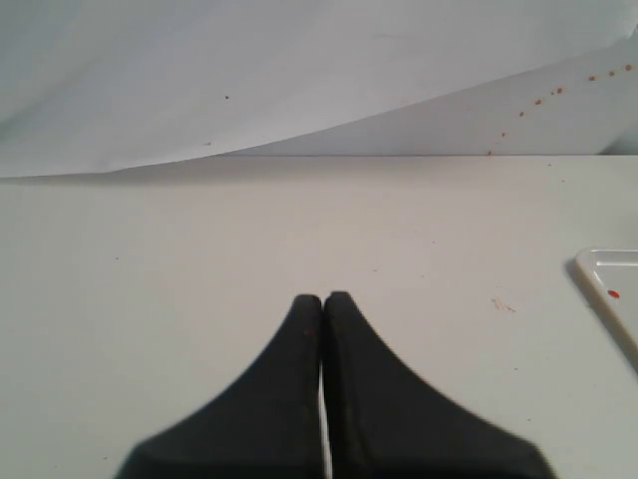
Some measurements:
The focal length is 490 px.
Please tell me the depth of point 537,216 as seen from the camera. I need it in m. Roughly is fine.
Approximately 0.56 meters.
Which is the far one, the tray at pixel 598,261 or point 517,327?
The tray at pixel 598,261.
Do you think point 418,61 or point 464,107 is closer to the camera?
Point 418,61.
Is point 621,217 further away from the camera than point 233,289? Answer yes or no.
Yes.
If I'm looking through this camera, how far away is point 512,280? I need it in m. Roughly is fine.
Approximately 0.46 meters.
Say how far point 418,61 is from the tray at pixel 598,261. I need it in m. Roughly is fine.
Approximately 0.29 meters.
